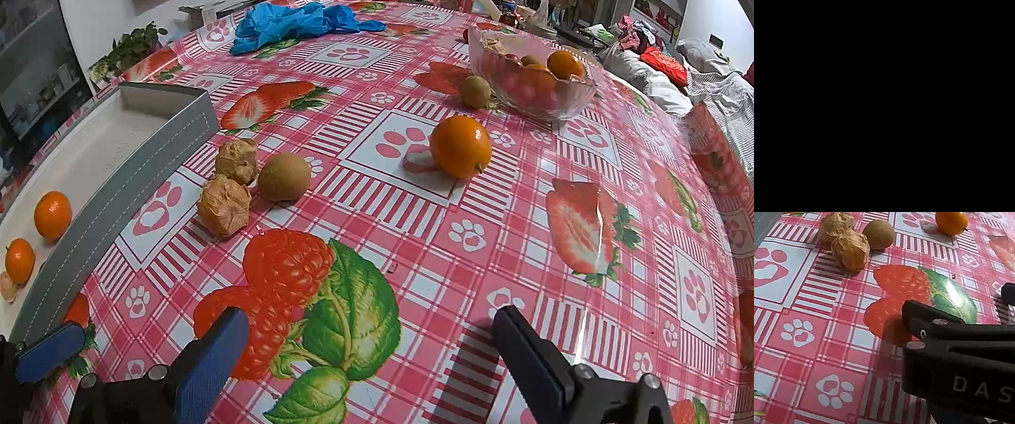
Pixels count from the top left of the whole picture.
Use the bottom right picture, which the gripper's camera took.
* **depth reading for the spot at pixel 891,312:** 6.0 in
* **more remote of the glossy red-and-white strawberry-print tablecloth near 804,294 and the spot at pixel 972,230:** the spot at pixel 972,230
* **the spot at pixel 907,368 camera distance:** 3.1 in
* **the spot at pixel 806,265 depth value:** 6.3 in
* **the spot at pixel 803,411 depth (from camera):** 4.0 in
